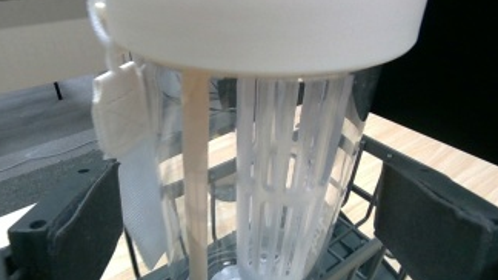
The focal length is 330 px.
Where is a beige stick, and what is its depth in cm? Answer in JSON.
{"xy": [194, 79], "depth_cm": 7.6}
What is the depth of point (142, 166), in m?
0.132
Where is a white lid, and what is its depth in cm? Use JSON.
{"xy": [228, 20], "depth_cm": 6.4}
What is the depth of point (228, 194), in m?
0.095
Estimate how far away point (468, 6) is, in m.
0.623
